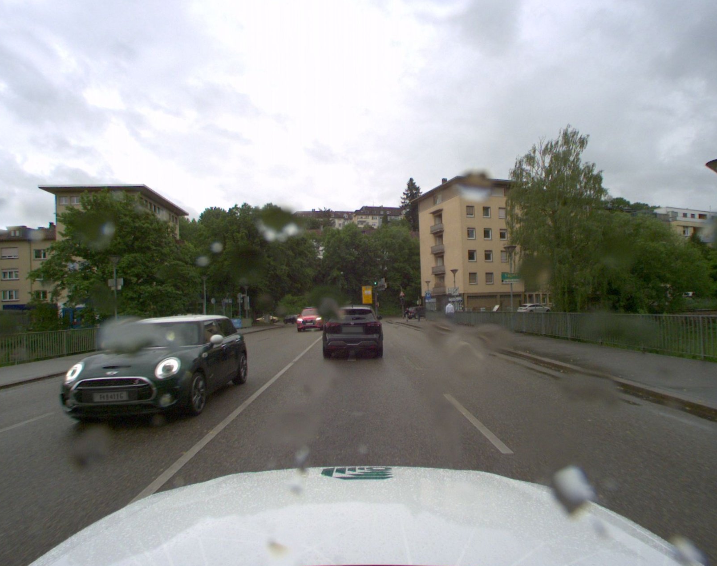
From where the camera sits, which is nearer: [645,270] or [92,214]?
[92,214]

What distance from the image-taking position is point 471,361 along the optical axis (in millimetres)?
11474

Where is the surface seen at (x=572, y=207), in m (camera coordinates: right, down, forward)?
(19.39, -6.69, 39.99)

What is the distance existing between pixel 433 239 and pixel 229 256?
28.2 meters

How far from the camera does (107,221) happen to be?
39929 millimetres

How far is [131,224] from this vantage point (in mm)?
40485

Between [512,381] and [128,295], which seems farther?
[128,295]

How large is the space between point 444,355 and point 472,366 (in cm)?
213

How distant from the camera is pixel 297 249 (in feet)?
193

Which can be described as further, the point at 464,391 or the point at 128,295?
the point at 128,295

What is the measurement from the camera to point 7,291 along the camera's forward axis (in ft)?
188

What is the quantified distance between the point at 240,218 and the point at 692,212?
75.4 m

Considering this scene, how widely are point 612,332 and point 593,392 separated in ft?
23.9

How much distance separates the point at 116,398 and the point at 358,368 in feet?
18.7

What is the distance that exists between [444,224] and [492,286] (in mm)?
10448

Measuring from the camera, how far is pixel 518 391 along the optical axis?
24.4 feet

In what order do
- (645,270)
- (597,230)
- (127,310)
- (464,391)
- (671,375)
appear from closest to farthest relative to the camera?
(464,391)
(671,375)
(127,310)
(597,230)
(645,270)

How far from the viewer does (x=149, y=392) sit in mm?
5991

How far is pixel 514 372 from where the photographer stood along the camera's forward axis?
9445mm

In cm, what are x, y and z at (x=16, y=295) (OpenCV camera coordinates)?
(-4621, 171, 5726)

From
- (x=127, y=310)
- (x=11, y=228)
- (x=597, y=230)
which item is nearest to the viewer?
(x=127, y=310)

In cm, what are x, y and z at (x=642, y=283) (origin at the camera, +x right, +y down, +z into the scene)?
(2838, 17, 4385)

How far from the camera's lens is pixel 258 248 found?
52814mm
